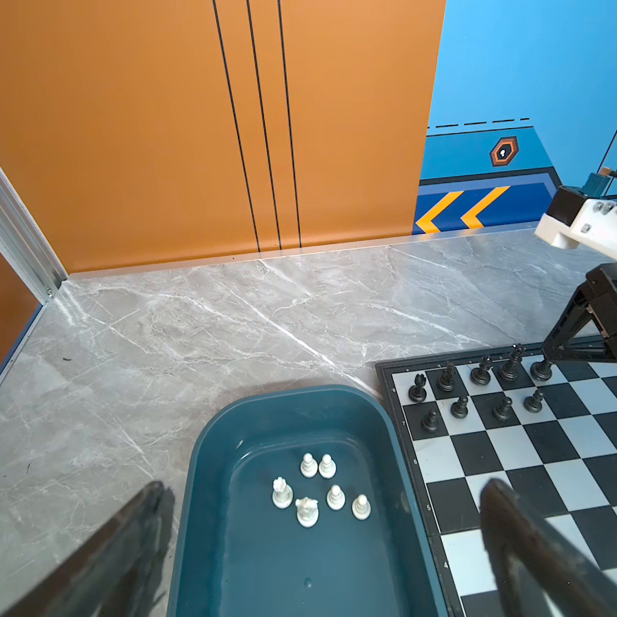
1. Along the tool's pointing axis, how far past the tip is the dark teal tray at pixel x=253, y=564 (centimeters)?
Roughly 9.8 cm
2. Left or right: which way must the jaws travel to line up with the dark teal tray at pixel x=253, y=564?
Left
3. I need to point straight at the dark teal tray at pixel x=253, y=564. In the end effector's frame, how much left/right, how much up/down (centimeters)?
5.5 cm to the left; 20.9 cm down
